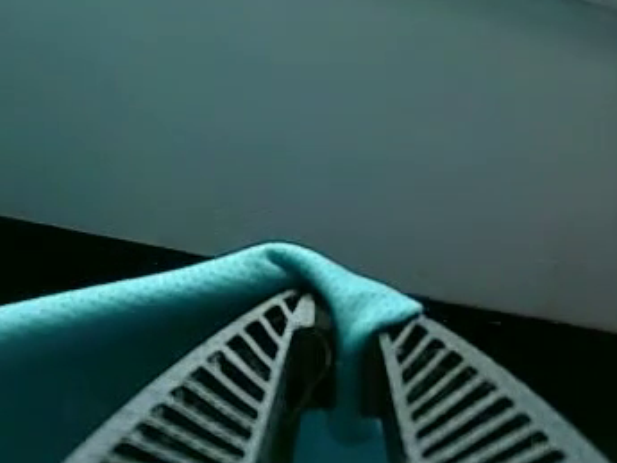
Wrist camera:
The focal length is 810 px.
The depth of the pale wall near 353,72 is 435 millimetres.
From the lens, point 517,165 is about 478 millimetres away.
The camera is separated from point 25,113 by 467 millimetres.
